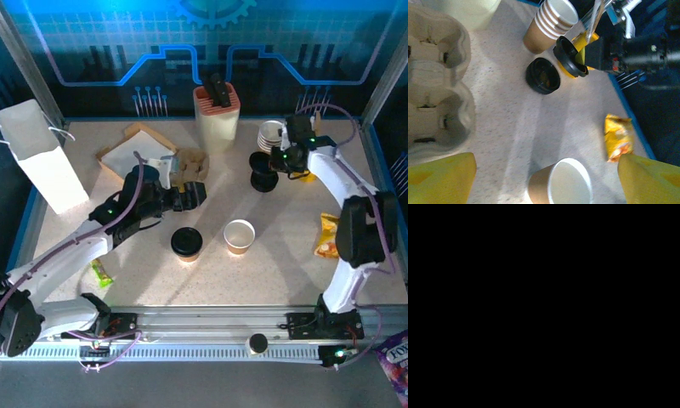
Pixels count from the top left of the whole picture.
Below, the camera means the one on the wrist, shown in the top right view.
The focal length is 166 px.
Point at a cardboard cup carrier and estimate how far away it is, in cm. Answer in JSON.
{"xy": [433, 85], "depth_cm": 20.6}
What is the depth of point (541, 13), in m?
0.365
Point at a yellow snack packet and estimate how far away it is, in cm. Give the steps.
Location: (618, 136)
Edge pixels: (604, 138), (634, 138)
Size in the image = 634 − 604 = 30 px
True size ≈ 9.2 cm
Distance = focal length × true size ÷ size in the image = 166 × 9.2 ÷ 30 = 50.9 cm
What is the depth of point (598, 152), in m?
0.457
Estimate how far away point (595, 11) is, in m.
0.424
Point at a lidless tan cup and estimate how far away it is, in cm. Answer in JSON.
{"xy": [565, 188], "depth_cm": 26.9}
